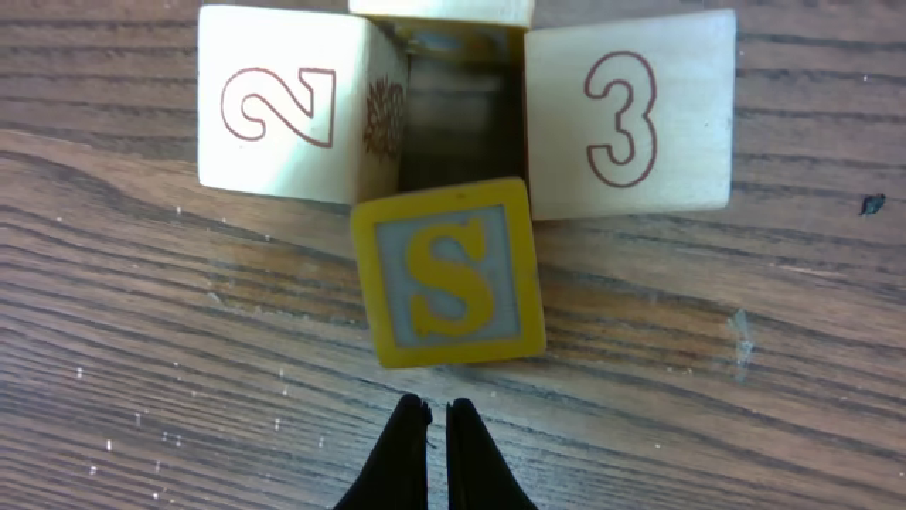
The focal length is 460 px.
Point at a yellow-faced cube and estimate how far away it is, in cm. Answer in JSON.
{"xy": [445, 248], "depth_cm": 7.7}
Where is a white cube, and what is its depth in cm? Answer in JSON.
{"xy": [627, 78], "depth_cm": 6.9}
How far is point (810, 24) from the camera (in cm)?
9.0
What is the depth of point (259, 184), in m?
0.08
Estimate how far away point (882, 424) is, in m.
0.10
